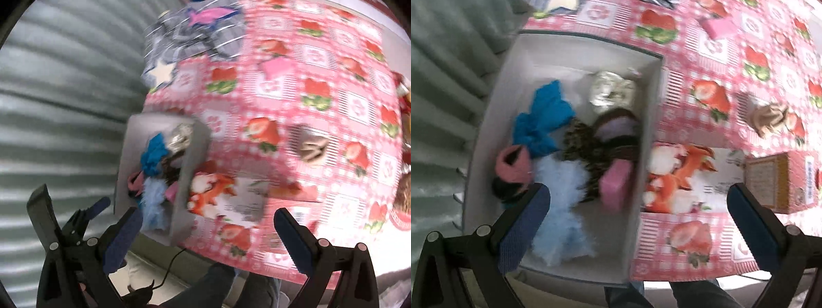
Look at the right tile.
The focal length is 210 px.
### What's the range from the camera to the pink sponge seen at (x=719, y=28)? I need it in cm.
39.1 centimeters

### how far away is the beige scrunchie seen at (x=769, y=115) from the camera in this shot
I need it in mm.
317 millimeters

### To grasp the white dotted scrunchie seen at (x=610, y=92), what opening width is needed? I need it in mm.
63 millimeters

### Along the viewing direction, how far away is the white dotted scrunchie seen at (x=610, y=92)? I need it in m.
0.295 meters

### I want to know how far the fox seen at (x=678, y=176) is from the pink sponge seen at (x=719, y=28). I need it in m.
0.324 meters

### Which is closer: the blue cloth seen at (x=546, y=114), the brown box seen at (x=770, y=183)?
The brown box

